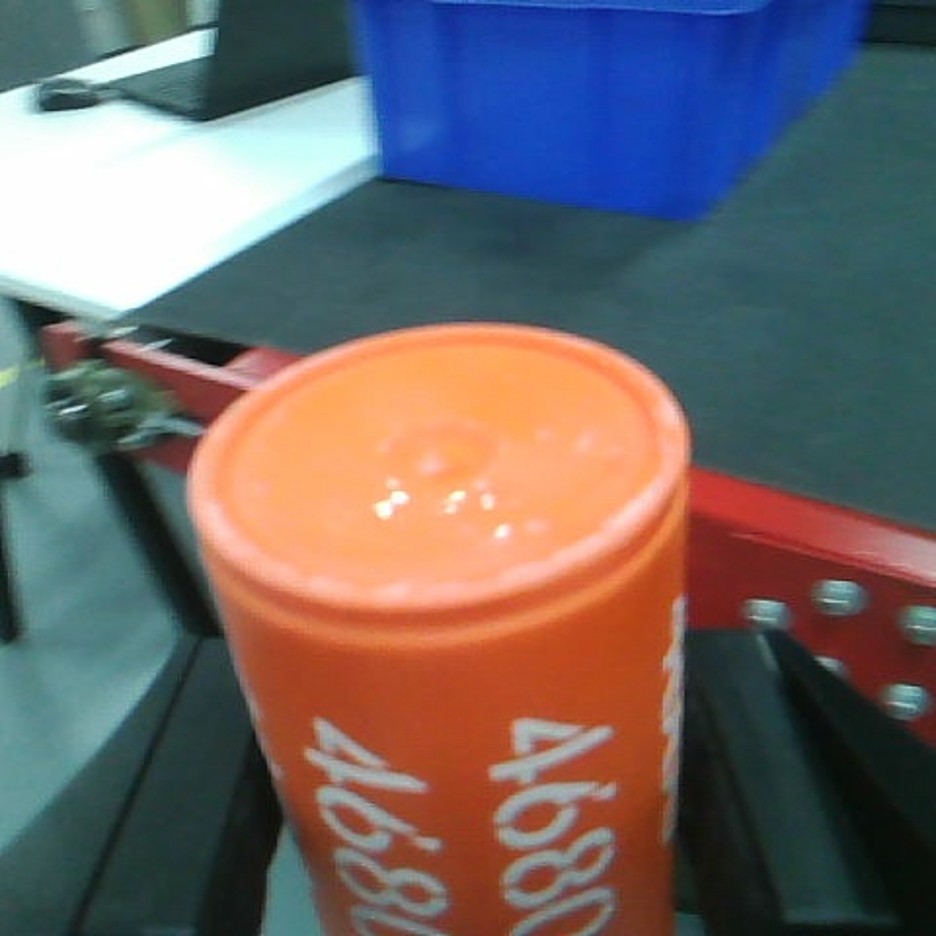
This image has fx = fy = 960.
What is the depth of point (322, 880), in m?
0.099
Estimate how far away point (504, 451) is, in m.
0.091
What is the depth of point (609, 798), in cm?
9.0
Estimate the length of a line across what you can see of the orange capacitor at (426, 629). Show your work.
Physical span ≈ 4.1 cm
Edge pixels: (225, 629), (683, 629)
Apparent span = 683 − 225 = 458 px
